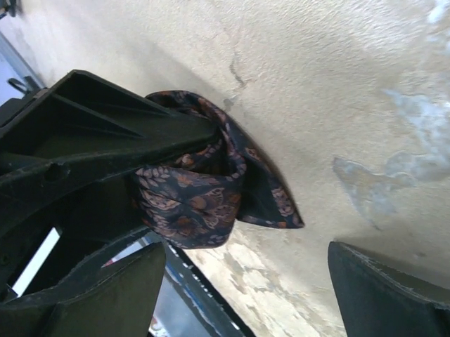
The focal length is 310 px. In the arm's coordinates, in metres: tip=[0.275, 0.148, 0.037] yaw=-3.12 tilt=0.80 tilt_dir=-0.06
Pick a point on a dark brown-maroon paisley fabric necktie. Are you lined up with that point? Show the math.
Dark brown-maroon paisley fabric necktie: pixel (209, 189)
Going straight down, the gripper lands at: (284, 215)
Error right in the picture ~ -0.025 m
Error up in the picture ~ 0.022 m
Picture right, in the arm's axes = (cos(yaw), sin(yaw)) = (cos(-3.12), sin(-3.12)) = (-1.000, -0.022)
Picture up, in the arm's axes = (-sin(yaw), cos(yaw)) = (0.022, -1.000)
Move = error right * picture right + error up * picture up = -0.025 * (-1.000, -0.022) + 0.022 * (0.022, -1.000) = (0.025, -0.021) m
Goal = tip + move = (0.275, 0.148) + (0.025, -0.021) = (0.300, 0.127) m
Distance to move = sqrt(0.025**2 + (-0.021)**2) = 0.033 m
Lined up (within 0.02 m)? 0.033 >= 0.02, so no
